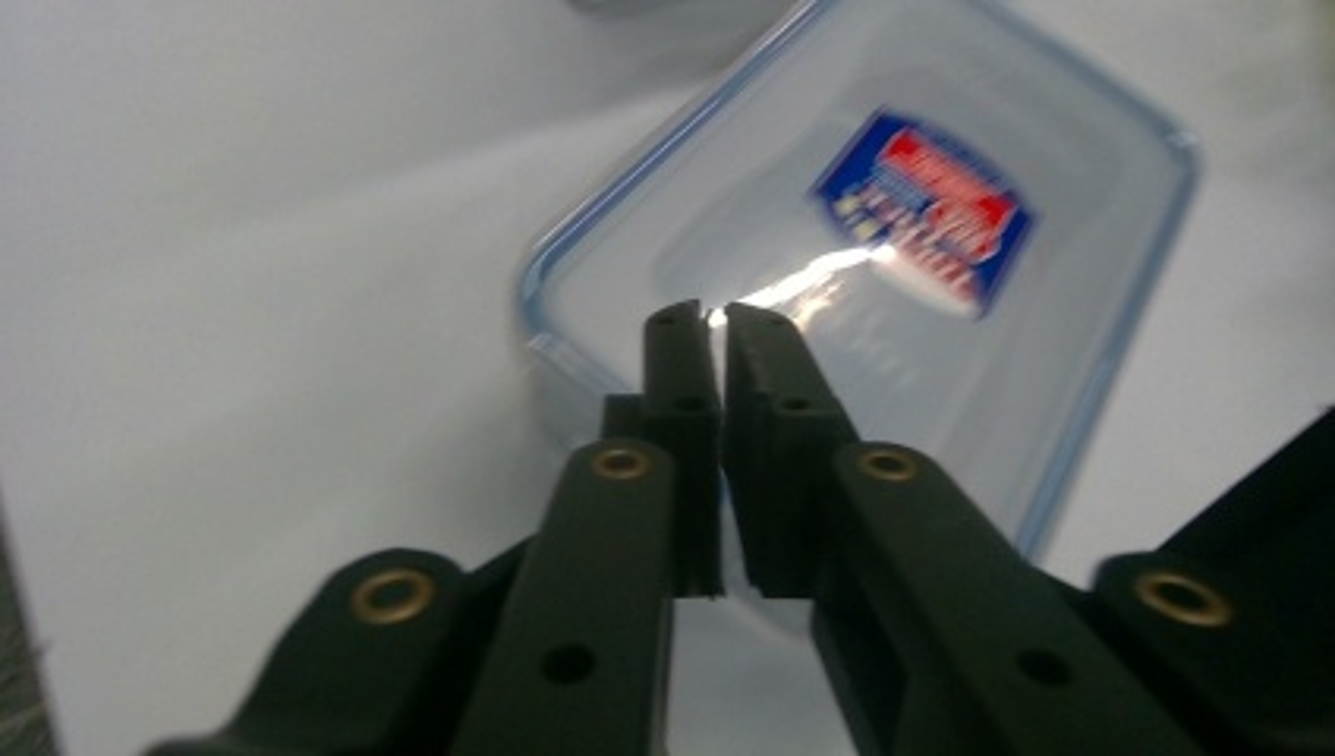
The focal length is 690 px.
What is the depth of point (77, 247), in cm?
18.9
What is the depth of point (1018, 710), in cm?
4.7
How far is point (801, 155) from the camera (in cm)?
16.6
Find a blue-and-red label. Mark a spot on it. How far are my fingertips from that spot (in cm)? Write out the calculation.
Where the fingertips would meet: pixel (728, 390), depth ≈ 11.2 cm
Blue-and-red label: pixel (930, 206), depth ≈ 16.8 cm
Ahead = object depth − fingertip depth = 16.8 − 11.2 = 5.6 cm
Right of the fingertips ≈ 5.5 cm
Down from the fingertips ≈ -4.5 cm
Straight-line distance = √(ahead² + right² + down²) = √(5.6² + 5.5² + (-4.5)²) = 9.0 cm
